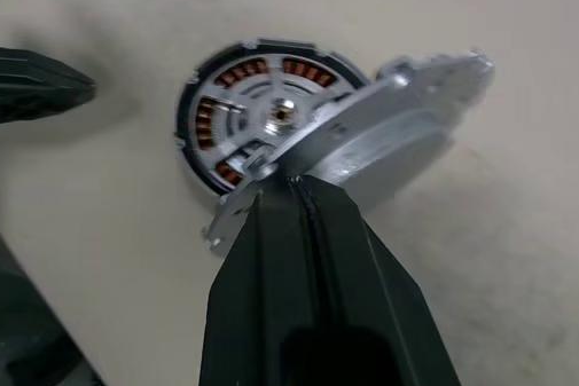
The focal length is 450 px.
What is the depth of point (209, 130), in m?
0.190
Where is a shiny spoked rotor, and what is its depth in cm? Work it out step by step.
Position in the image: (251, 95)
Edge pixels: (182, 154), (317, 48)
Apparent size = sqrt((317 - 182)^2 + (154 - 48)^2) = 172 px
Actual size: about 7.6 cm
Distance = focal length * actual size / apparent size = 450 * 7.6 / 172 = 19.9 cm
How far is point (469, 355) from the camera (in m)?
0.174
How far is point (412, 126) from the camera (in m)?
0.105
